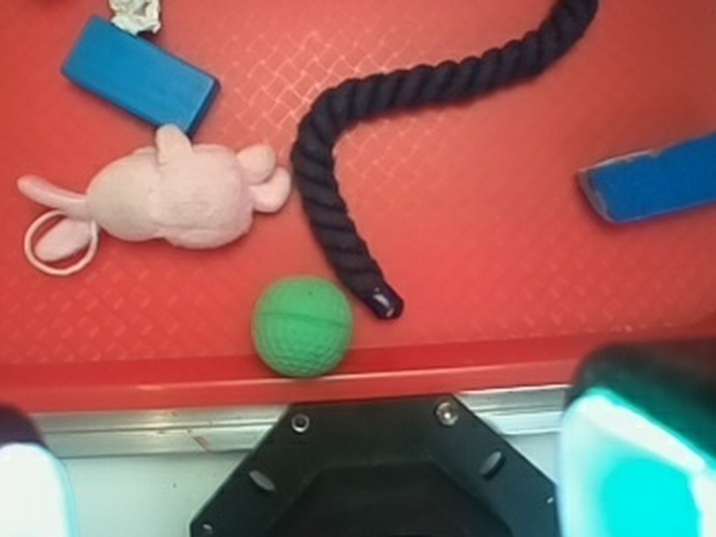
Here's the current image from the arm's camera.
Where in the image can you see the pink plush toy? (x=171, y=200)
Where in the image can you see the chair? chair not visible
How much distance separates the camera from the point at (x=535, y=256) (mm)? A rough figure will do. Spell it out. two hundred eighty-three millimetres
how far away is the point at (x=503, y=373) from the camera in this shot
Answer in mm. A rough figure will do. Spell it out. two hundred seventy-one millimetres
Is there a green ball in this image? yep
